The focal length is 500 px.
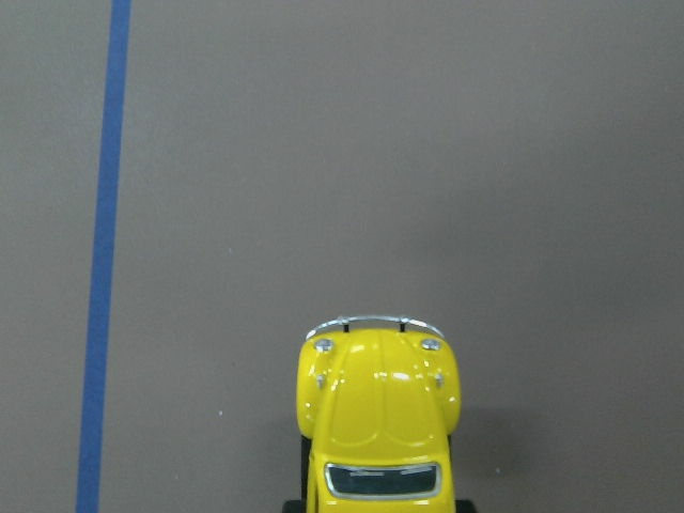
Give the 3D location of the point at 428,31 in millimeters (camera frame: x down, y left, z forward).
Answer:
(-113, -43, 247)

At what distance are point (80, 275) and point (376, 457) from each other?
0.176 meters

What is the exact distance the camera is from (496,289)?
0.223m

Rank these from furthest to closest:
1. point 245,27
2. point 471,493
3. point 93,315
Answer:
point 245,27 > point 93,315 > point 471,493

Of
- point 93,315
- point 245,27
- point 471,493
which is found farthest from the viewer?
point 245,27

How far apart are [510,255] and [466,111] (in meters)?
0.073

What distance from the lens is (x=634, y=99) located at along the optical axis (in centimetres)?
23.4

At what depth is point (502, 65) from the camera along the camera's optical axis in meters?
0.241

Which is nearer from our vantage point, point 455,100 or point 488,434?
point 488,434

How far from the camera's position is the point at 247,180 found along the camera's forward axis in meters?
0.239

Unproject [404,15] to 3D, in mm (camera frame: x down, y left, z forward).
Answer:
(-122, -31, 249)

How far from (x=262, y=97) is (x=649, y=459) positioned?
23.8 cm

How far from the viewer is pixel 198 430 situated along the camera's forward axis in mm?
219

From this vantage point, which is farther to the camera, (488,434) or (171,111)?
(171,111)

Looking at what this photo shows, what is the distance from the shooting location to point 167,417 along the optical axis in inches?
8.71

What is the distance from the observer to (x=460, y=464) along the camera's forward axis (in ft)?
0.690

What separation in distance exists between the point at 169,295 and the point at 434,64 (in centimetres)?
16.9

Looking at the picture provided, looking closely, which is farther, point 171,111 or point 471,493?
point 171,111

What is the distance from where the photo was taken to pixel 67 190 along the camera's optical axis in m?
0.243

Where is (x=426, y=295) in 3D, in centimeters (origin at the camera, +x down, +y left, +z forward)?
(1.7, -3.8, 22.4)

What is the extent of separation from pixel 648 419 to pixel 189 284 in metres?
0.209

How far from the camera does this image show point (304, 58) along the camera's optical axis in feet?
0.814

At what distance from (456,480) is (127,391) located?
150mm
